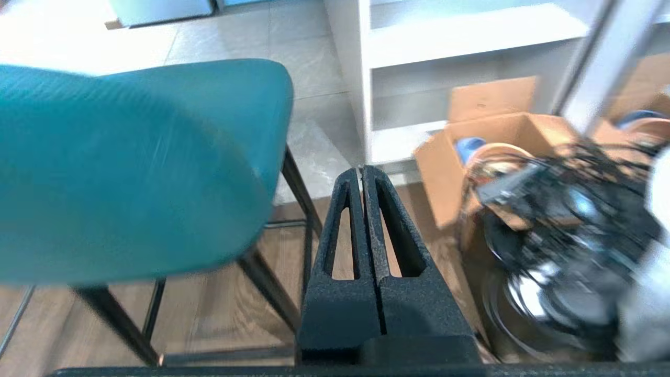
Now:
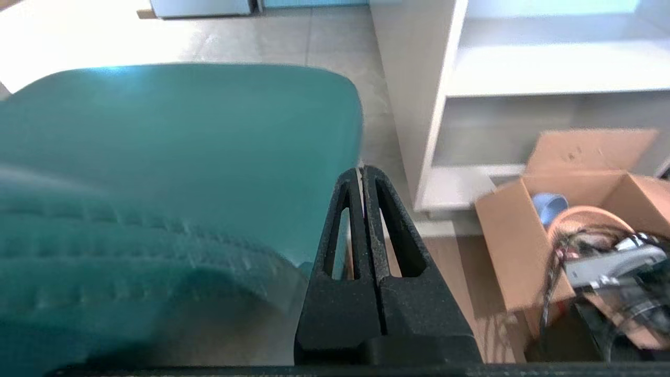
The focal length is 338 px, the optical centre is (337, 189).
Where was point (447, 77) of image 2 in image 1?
[365, 54]
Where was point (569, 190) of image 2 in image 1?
[484, 132]
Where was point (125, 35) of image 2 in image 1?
[96, 48]
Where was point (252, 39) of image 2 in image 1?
[217, 37]
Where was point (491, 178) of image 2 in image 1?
[427, 132]
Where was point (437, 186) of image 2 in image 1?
[383, 145]
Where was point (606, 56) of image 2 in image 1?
[493, 23]
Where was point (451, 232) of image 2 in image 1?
[402, 182]
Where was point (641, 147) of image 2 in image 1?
[529, 91]
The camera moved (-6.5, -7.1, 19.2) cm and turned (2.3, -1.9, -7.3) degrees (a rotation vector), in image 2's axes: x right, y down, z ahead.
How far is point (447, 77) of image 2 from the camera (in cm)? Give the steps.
Same point in image 1: (365, 54)
Lens distortion: small
Without the rotation = (365, 54) rotated by (-2.3, 1.9, 7.3) degrees = (392, 74)
Disparity in x = 392 - 447 = -55 px
Pixels from centre = 392 - 337 = 55 px
Depth = (focal length * move right - pixels from centre * move ahead) / disparity = (338 * (-6.5) - 55 * 19.2) / (-55) = (-2197 - 1056) / (-55) = -3253 / (-55) = 59.1 cm
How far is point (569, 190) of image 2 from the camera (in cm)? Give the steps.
Same point in image 1: (484, 132)
Lens distortion: small
Without the rotation = (484, 132) rotated by (-2.3, 1.9, 7.3) degrees = (502, 165)
Disparity in x = 502 - 569 = -67 px
Pixels from centre = 502 - 337 = 165 px
Depth = (focal length * move right - pixels from centre * move ahead) / disparity = (338 * (-6.5) - 165 * 19.2) / (-67) = (-2197 - 3168) / (-67) = -5365 / (-67) = 80.1 cm
